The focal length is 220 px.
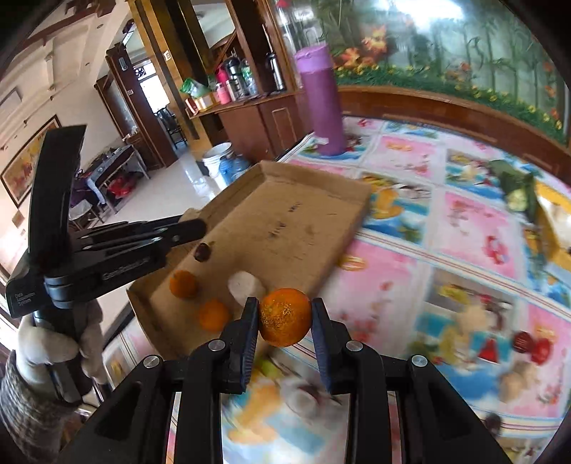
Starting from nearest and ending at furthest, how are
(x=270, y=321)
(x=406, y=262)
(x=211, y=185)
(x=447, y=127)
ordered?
(x=270, y=321), (x=406, y=262), (x=447, y=127), (x=211, y=185)

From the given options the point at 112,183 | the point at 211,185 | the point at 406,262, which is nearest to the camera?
the point at 406,262

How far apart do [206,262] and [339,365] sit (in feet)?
0.83

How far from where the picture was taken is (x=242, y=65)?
1.21m

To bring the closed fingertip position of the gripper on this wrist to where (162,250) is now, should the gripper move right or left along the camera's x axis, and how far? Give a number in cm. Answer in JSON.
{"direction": "left", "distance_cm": 7.1}

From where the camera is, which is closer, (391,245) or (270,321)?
(270,321)

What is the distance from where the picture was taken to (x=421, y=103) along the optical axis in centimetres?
75.6

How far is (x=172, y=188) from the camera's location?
2426 millimetres

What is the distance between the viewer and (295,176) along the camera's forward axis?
0.33 meters

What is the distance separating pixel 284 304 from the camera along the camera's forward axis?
0.11 meters

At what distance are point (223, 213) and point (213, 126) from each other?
6.233ft

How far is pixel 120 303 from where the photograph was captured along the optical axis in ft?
4.41

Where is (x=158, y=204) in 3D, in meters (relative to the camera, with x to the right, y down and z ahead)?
(-1.448, -0.495, 2.259)

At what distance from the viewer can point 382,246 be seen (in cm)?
23.5

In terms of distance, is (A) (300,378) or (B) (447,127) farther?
(B) (447,127)

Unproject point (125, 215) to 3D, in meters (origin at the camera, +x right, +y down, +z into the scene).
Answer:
(-2.163, -0.434, 2.454)

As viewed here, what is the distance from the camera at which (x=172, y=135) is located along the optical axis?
11.835 feet

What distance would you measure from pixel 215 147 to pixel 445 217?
6.620 feet

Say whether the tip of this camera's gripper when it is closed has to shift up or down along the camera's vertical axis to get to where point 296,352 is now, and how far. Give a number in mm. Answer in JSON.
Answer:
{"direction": "down", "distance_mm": 62}

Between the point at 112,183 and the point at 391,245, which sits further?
the point at 112,183

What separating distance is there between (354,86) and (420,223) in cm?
112.3

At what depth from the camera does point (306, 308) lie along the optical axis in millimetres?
107

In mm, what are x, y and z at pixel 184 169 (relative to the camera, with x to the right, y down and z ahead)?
(-1382, -1099, 2759)

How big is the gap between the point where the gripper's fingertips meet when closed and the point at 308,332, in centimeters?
8.4

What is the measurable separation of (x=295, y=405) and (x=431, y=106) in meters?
1.25

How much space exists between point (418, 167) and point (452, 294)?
24.6 cm

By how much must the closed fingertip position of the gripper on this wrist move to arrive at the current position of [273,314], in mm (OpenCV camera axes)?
(-5, -3, -25)
